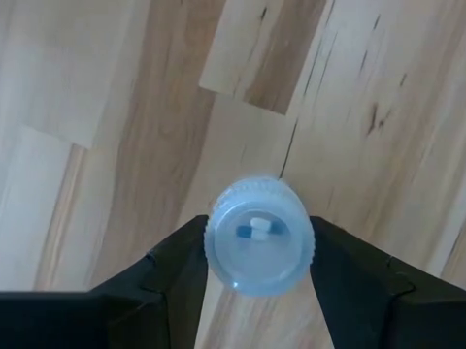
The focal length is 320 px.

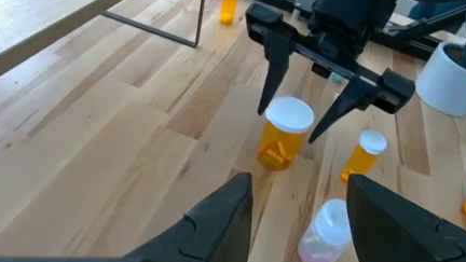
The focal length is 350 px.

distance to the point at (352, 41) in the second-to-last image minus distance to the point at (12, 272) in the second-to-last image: -0.037 m
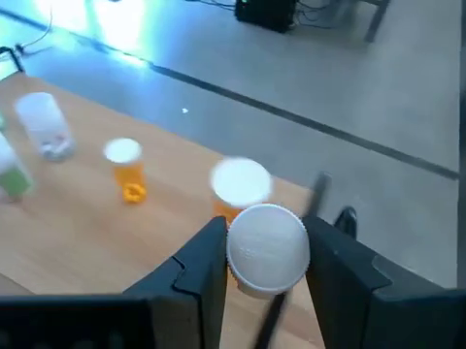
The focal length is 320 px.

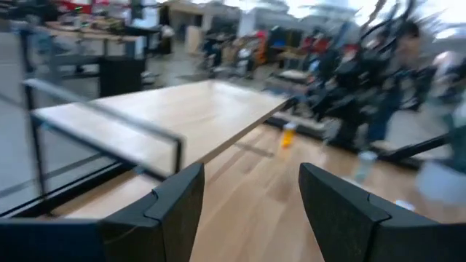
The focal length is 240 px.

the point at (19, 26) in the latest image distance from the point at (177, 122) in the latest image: 3.598 m
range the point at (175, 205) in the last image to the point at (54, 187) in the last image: 0.361 m
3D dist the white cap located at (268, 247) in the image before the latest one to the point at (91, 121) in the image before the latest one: 0.319 m
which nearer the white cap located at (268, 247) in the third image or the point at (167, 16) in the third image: The white cap located at (268, 247) in the third image
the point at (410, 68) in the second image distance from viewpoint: 0.573 m
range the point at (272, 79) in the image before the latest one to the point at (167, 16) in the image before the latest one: 1.042 m
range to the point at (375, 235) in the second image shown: 0.080 m
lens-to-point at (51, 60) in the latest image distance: 2.793 m
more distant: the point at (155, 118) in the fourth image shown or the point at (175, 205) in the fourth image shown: The point at (155, 118) in the fourth image shown
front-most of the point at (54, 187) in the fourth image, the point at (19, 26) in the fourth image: The point at (54, 187) in the fourth image
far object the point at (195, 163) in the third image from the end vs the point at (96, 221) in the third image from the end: The point at (195, 163) in the third image from the end
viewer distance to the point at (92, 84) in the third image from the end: 0.405 m
